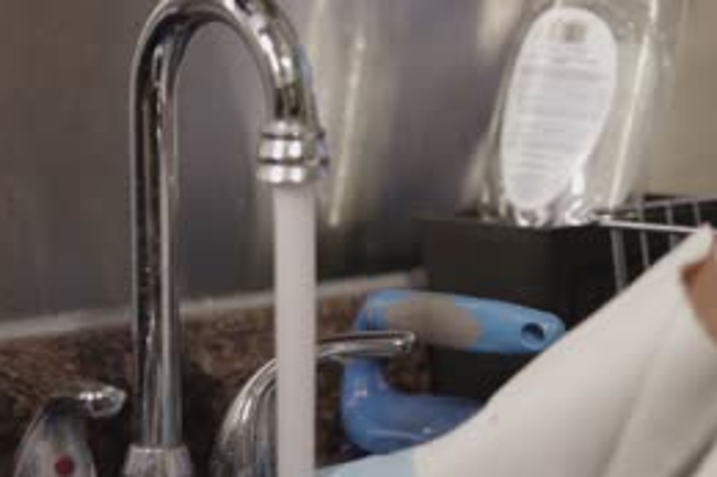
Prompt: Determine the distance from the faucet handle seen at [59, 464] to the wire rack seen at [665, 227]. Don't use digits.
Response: Thirty-eight centimetres.

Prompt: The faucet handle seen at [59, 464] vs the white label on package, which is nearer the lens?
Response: The faucet handle.

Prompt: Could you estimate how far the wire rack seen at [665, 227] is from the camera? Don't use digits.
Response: One hundred seventy-two centimetres.

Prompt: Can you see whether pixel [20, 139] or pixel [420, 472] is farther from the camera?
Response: Pixel [20, 139].

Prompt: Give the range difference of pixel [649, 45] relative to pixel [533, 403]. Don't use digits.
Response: Fifty-seven centimetres.

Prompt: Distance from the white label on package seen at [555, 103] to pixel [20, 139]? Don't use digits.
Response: Thirty-four centimetres.

